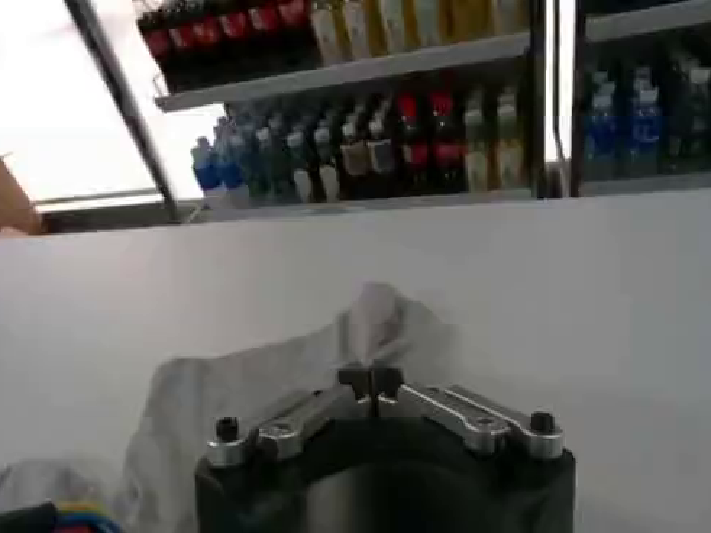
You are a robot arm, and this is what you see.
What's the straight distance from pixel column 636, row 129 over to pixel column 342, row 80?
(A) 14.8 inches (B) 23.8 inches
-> (B)
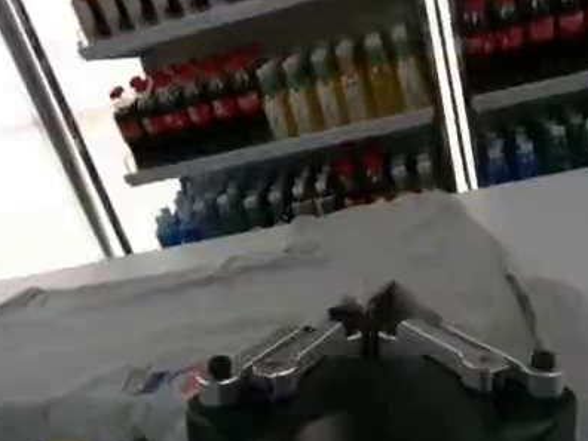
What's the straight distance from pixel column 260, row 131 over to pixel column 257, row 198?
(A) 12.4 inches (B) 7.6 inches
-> (B)
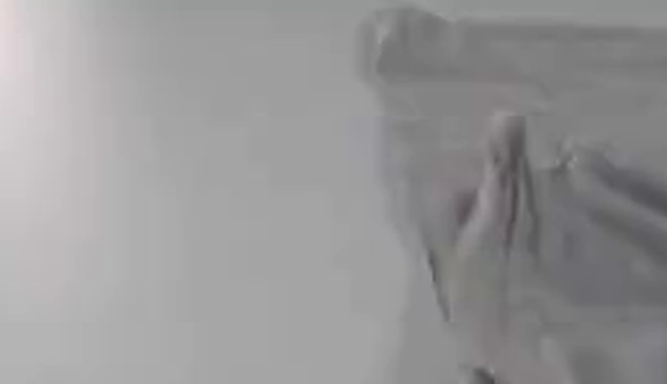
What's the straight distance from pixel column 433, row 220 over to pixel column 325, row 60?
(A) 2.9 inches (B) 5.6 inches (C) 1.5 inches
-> (B)
